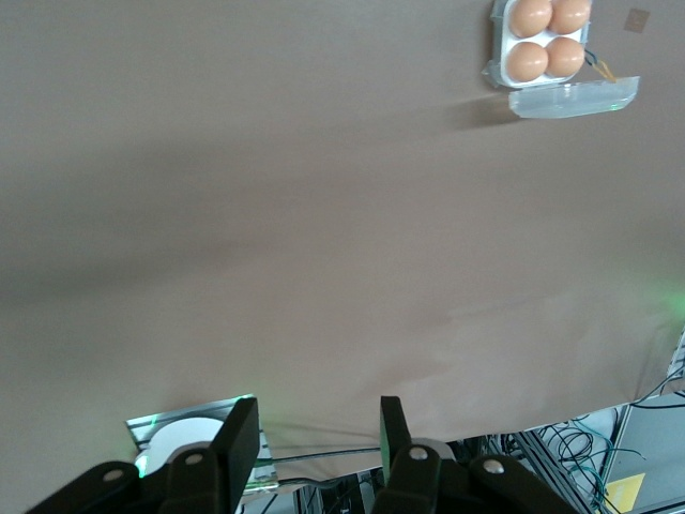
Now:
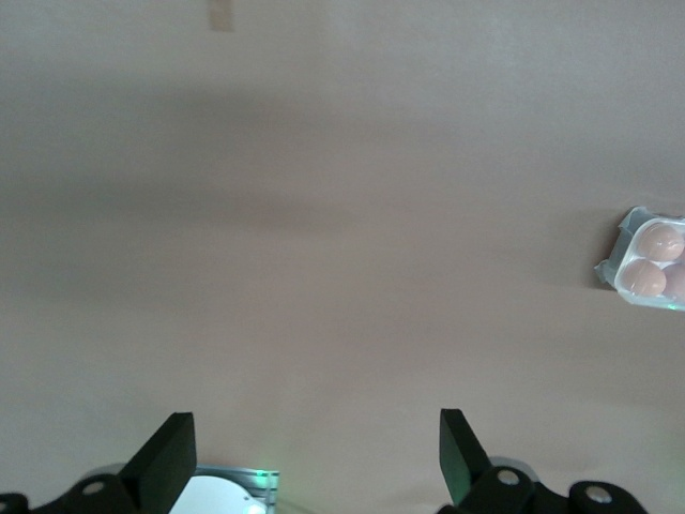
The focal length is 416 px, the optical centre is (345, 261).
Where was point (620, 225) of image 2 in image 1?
[491, 15]
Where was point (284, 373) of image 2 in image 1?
[214, 285]
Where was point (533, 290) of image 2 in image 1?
[430, 117]
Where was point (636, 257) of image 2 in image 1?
[513, 42]
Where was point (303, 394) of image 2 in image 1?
[243, 302]
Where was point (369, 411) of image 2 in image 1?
[317, 300]
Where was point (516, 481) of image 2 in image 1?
on the gripper
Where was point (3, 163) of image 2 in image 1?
out of view
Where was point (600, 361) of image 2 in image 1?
[522, 176]
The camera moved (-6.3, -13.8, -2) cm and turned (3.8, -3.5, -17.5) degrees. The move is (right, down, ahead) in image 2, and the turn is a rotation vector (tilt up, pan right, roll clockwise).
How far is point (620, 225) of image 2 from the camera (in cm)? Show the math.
Same point in image 1: (491, 15)
Lens distortion: small
With the camera's turn undone = (491, 15) rotated by (-3.8, 3.5, 17.5) degrees = (578, 102)
Parallax in y = 102 - 225 = -123 px
Pixels from centre = 102 - 261 = -159 px
Depth = (focal length * move down - pixels from centre * move ahead) / parallax = (416 * (-13.8) - (-159) * (-2)) / (-123) = (-5740.8 - 318) / (-123) = -6058.8 / (-123) = 49.3 cm
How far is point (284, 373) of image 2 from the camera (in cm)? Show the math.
Same point in image 1: (214, 285)
Lens distortion: small
With the camera's turn undone = (214, 285) rotated by (-3.8, 3.5, 17.5) degrees = (235, 276)
Parallax in y = 276 - 373 = -97 px
Pixels from centre = 276 - 261 = 15 px
Depth = (focal length * move down - pixels from centre * move ahead) / parallax = (416 * (-13.8) - 15 * (-2)) / (-97) = (-5740.8 - (-30)) / (-97) = -5710.8 / (-97) = 58.9 cm
